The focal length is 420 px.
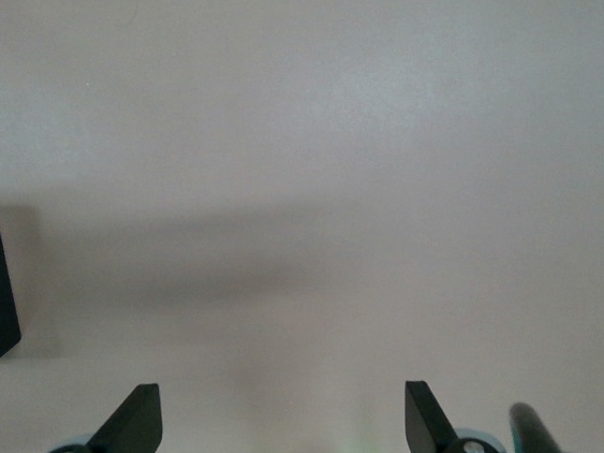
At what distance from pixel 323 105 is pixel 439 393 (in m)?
0.488

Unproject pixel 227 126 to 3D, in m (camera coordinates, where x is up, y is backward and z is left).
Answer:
(0.142, -0.593, 0.104)

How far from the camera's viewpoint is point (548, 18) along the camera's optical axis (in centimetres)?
54.4

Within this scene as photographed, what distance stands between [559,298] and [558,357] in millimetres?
101

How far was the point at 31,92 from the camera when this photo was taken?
0.596 m

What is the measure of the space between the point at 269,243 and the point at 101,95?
31.7 centimetres

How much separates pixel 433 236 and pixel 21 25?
0.648 metres

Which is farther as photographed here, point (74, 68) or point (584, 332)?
point (584, 332)

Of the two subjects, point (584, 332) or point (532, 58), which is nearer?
point (532, 58)

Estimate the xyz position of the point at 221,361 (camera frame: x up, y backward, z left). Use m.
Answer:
(-0.218, -0.668, 0.130)

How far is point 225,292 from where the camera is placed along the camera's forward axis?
0.644 meters

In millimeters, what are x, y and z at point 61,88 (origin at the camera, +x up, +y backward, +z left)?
(194, -593, 339)

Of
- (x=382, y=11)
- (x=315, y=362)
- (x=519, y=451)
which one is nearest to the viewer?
(x=519, y=451)

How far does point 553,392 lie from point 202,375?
572mm

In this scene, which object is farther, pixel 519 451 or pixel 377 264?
pixel 377 264

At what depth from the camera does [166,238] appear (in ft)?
2.069

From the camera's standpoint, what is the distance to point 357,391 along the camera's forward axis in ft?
2.194

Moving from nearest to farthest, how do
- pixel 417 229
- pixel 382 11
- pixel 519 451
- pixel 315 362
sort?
pixel 519 451, pixel 382 11, pixel 417 229, pixel 315 362

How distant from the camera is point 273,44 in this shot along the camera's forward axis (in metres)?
0.568

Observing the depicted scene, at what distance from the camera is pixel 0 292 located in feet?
2.033

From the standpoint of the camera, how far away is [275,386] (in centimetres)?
67.3

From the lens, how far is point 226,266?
0.635 metres

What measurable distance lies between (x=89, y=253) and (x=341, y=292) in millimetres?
392
